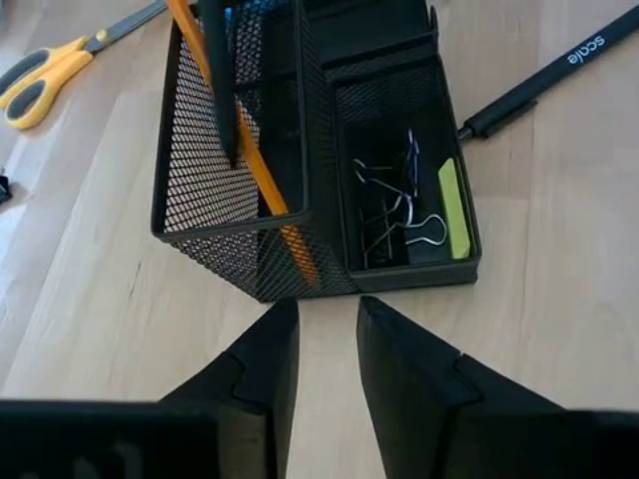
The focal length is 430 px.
- Could you estimate how far the black pen at x=225, y=93 is from the fingertips of the gripper?
a: 6.3 cm
b: 4.1 cm
c: 9.7 cm
d: 2.7 cm
- c
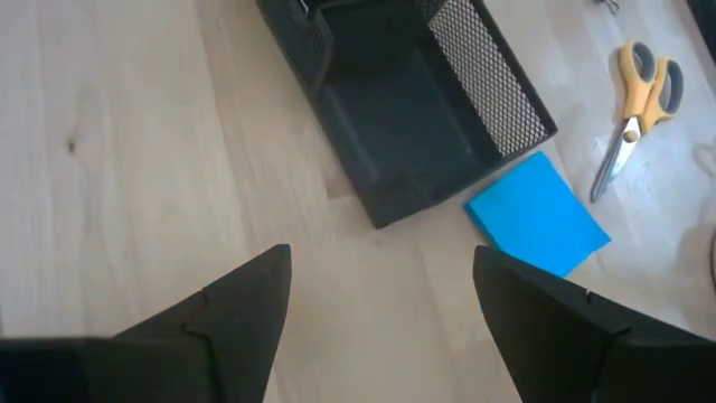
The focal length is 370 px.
- Could you estimate how far the organizer at x=404, y=101 is from the fingertips of the gripper?
a: 27.0 cm
b: 48.3 cm
c: 15.1 cm
- c
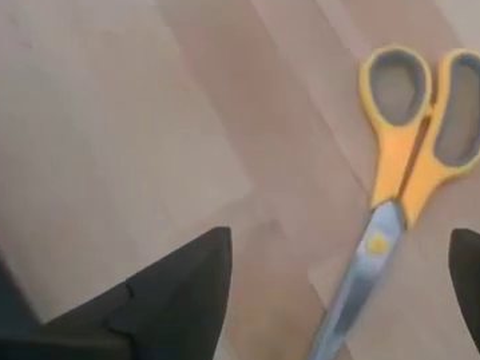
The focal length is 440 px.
- Could you estimate how far the yellow-handled scissors at x=405, y=196 is from the fingertips of the gripper?
a: 22.7 cm
b: 11.7 cm
- b
